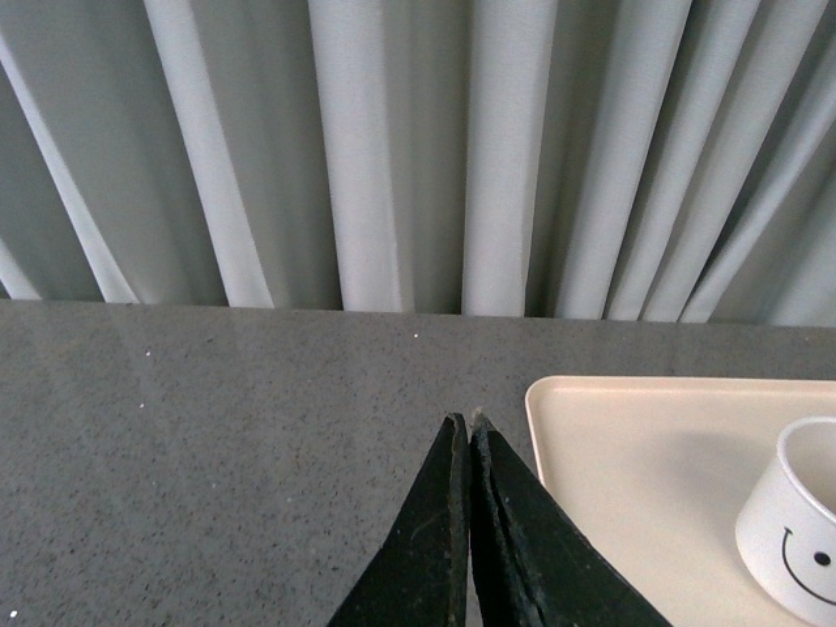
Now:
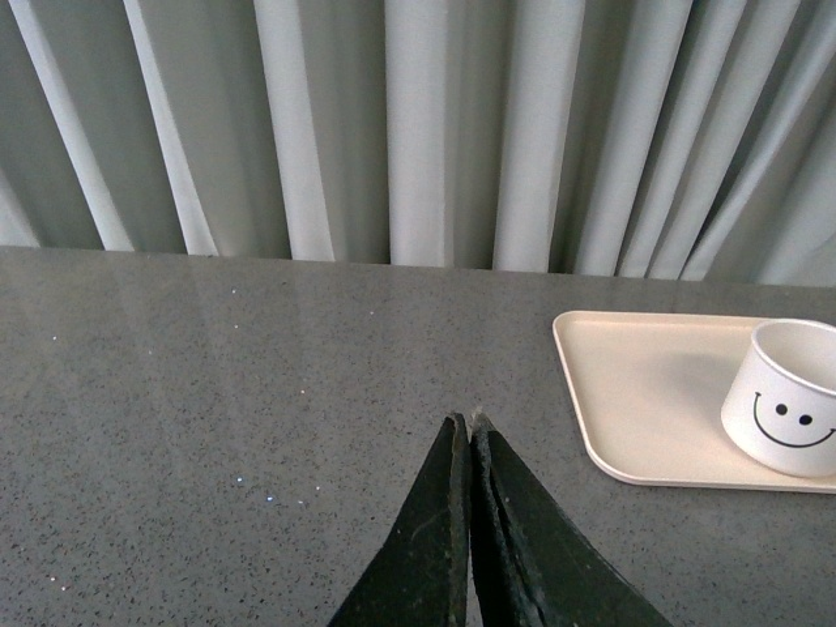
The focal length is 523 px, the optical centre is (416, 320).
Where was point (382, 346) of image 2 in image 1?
[314, 430]
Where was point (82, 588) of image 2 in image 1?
out of view
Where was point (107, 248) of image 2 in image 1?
[13, 297]
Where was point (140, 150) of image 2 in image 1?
[35, 183]
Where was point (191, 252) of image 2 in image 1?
[108, 300]
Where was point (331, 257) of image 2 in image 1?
[269, 304]
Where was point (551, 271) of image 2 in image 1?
[528, 314]
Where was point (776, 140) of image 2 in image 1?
[797, 162]
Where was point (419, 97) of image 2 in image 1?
[356, 118]
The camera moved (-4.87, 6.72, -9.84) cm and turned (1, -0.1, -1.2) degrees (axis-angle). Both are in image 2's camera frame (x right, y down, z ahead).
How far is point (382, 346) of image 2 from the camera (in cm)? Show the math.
Match in image 1: (314, 430)
Lens distortion: small
Without the rotation = (314, 430) rotated by (-1, 0.1, 1.2) degrees = (312, 437)
Disparity in y = 437 - 346 = 91 px
Pixels from centre = 437 - 320 = 117 px
Depth = (focal length × move down - pixels from centre × move ahead) / disparity = (523 × 6.72 - 117 × (-9.84)) / 91 = (3514.56 - (-1151.28)) / 91 = 4665.84 / 91 = 51.3 cm
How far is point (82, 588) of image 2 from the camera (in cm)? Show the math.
Match in image 1: out of view, so can't triangulate
Depth by eye ≈ 30.5 cm
